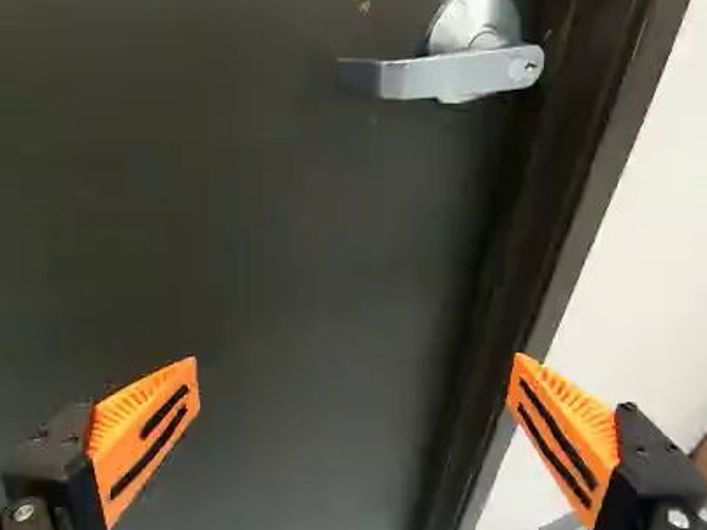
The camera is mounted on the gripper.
Distance of the point at x=404, y=213 from the lens, in centimeters?
Answer:
41.2 cm
Estimate the camera's range to the point at x=171, y=171. Use centimeters.
Answer:
32.2 cm
how far away is the point at x=525, y=230 from the camera in this shot
Use centimeters.
Answer:
41.3 cm
How far back from the lens is the point at x=195, y=278, in centimeters?
Answer:
37.4 cm
Find the real distance, not the image one, between the point at x=404, y=213 and the point at x=369, y=246. Use centimeters.
Answer:
4.8 cm
Give me the range from the camera to the point at x=232, y=225. Use centimeters.
Answer:
36.2 cm
